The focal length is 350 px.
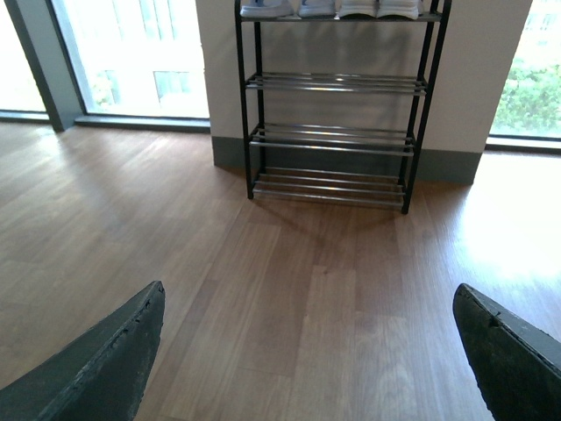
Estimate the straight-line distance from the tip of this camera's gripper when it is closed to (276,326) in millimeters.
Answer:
685

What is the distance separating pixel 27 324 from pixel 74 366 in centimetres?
90.0

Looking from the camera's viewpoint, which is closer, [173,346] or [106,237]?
[173,346]

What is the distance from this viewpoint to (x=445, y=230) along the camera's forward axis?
101.8 cm

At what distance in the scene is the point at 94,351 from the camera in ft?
0.234

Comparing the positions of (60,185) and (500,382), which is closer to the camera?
(500,382)

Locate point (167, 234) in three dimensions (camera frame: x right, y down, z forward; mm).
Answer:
(-329, 59, 1017)

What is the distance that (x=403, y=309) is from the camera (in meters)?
0.778

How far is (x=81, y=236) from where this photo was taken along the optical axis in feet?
3.333

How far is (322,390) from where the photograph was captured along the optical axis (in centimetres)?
63.0

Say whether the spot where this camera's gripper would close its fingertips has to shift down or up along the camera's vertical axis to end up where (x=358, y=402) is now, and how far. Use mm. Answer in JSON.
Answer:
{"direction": "down", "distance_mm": 308}

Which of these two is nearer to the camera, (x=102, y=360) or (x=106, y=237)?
(x=102, y=360)

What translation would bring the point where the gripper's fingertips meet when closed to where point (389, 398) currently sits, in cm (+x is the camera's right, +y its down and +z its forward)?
(18.5, 30.3, 51.3)

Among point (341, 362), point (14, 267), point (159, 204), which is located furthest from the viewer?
point (159, 204)

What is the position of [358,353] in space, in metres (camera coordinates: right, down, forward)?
(0.155, 0.276, 0.689)

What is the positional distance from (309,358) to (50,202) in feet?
3.318

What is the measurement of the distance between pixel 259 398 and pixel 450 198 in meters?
0.896

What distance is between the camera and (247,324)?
2.474 ft

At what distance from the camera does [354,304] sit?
0.790 meters

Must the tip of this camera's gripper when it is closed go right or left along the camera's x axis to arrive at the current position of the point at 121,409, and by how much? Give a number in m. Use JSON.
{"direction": "left", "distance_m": 0.044}

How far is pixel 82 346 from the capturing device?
74 millimetres

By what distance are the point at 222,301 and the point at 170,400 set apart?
0.236m

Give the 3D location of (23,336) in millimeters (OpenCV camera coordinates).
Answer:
(-554, 262, 744)

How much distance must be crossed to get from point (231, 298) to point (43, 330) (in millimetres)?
414

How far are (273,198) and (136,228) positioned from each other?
43.5 centimetres

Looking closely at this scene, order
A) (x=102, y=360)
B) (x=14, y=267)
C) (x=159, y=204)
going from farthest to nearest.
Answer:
(x=159, y=204) → (x=14, y=267) → (x=102, y=360)

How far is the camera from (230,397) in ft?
2.062
